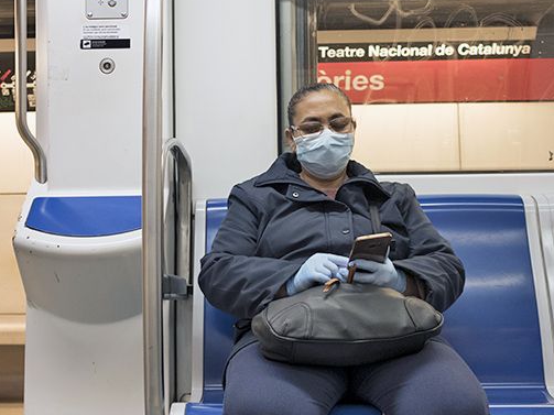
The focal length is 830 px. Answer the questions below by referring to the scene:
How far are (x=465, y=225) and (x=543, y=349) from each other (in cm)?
45

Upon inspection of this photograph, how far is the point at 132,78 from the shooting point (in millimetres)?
2754

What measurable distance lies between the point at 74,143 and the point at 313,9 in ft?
3.43

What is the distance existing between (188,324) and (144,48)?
104 cm

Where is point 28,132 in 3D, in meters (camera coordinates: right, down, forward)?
(-0.80, -0.24, 2.63)

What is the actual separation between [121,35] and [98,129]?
32 centimetres

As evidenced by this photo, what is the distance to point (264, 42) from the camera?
3011 millimetres

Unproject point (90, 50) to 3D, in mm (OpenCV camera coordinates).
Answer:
(-626, -530, 2757)

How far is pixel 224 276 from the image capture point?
215 centimetres

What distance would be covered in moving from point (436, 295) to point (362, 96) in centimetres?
127

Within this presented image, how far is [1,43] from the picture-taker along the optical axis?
23.2 feet

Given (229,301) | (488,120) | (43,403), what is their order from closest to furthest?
(229,301) < (43,403) < (488,120)

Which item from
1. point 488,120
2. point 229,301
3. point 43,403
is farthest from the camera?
point 488,120

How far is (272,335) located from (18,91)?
1.26m

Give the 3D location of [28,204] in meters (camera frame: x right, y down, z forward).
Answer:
(-0.81, -0.01, 2.67)

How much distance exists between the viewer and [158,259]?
2.00 meters

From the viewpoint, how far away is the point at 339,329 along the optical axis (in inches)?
76.1

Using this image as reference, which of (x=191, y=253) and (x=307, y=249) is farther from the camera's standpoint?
(x=191, y=253)

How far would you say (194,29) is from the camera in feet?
9.85

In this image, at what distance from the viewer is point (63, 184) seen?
9.06ft

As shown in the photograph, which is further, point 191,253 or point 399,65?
point 399,65

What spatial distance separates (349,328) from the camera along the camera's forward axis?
193cm
